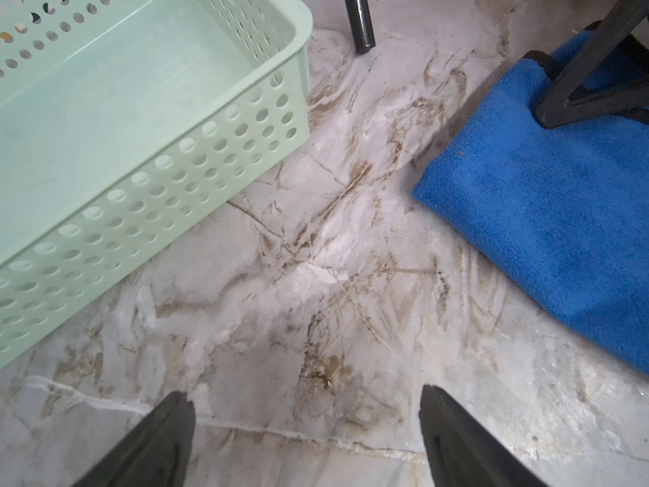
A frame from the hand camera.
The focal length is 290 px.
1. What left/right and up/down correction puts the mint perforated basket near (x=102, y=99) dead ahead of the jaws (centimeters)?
18.5 centimetres left, then 7.5 centimetres up
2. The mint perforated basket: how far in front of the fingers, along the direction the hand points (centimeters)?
22.1 centimetres
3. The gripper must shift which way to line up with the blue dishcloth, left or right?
Right
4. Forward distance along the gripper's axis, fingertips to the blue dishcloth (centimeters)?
9.5 centimetres
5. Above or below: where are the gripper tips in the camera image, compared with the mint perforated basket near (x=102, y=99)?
Below
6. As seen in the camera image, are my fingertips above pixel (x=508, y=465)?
Yes
